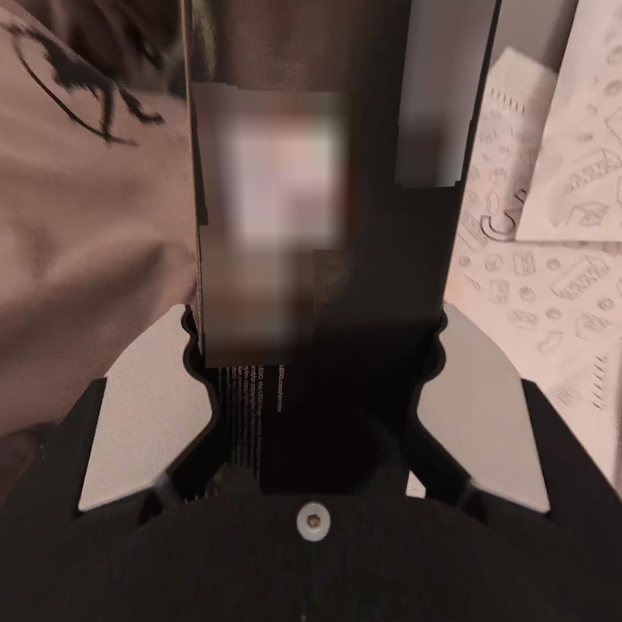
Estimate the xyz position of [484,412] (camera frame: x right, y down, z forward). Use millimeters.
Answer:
(44, 26, 72)

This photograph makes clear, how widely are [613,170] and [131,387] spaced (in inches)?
10.20

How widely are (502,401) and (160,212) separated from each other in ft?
1.109

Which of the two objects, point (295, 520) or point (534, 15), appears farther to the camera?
point (534, 15)

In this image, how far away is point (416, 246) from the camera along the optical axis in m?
0.096

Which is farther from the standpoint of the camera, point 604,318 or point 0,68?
point 0,68

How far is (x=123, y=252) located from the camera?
285mm

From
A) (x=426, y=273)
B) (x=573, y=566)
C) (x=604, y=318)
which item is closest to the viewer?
(x=573, y=566)

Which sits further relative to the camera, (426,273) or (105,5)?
(105,5)

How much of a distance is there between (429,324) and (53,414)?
315mm

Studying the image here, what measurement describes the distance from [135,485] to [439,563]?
57mm

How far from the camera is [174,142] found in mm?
328

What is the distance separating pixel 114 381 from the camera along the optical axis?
0.082 meters

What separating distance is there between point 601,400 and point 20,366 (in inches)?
16.21

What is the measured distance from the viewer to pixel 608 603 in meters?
0.042

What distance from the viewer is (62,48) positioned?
0.928 feet

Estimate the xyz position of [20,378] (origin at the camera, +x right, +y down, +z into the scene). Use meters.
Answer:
(-0.230, 0.054, 0.232)

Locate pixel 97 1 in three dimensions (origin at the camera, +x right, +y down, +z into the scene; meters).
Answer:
(-0.246, -0.358, 0.349)

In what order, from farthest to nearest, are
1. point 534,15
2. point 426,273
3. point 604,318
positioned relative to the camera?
point 534,15 > point 604,318 > point 426,273

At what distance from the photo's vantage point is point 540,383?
18.2cm

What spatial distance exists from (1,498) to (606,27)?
56.5 centimetres

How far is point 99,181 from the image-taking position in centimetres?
27.6

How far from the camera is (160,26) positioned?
38.4 centimetres
